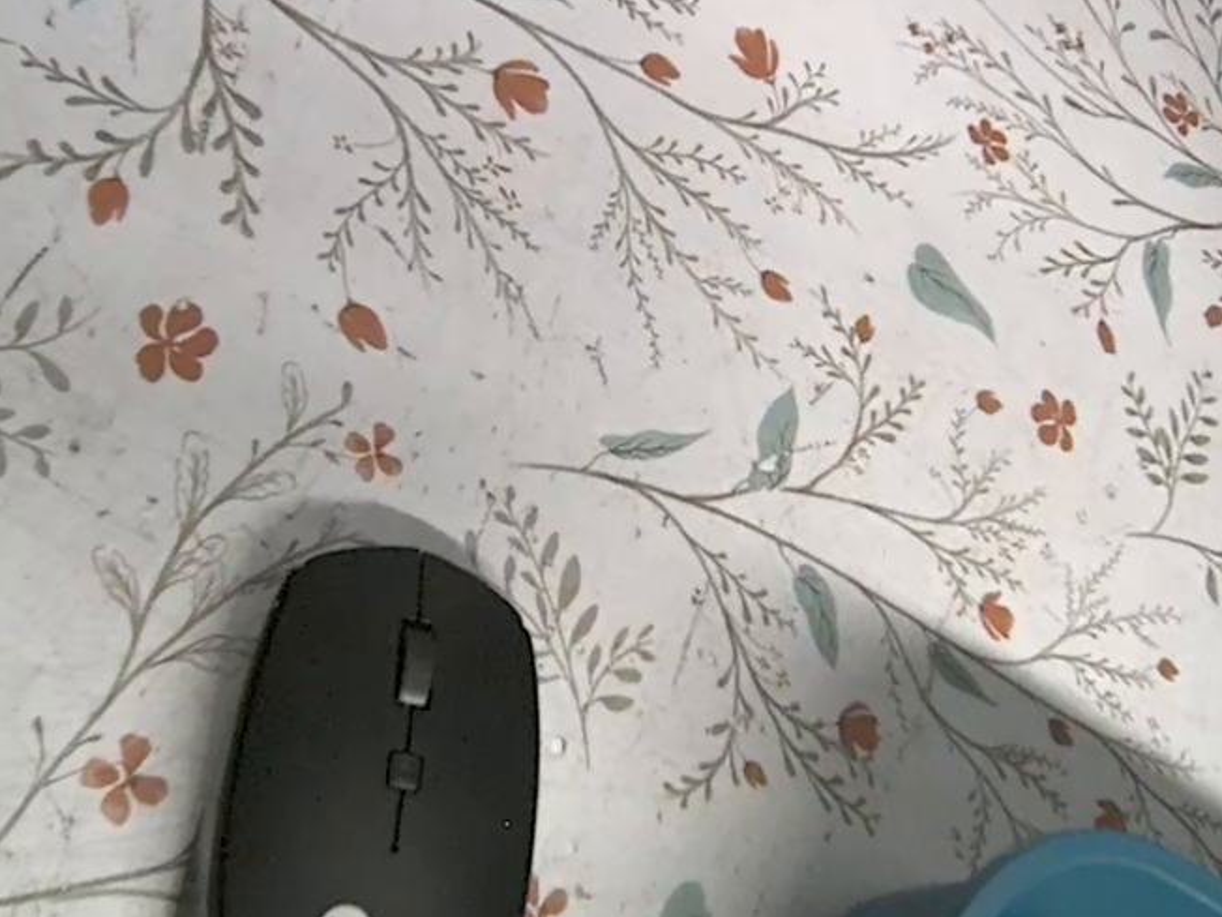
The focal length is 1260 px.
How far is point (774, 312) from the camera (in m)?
0.32
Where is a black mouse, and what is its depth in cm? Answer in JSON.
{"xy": [364, 850], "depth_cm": 21.4}
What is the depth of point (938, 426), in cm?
33.5
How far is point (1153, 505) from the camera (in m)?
0.36
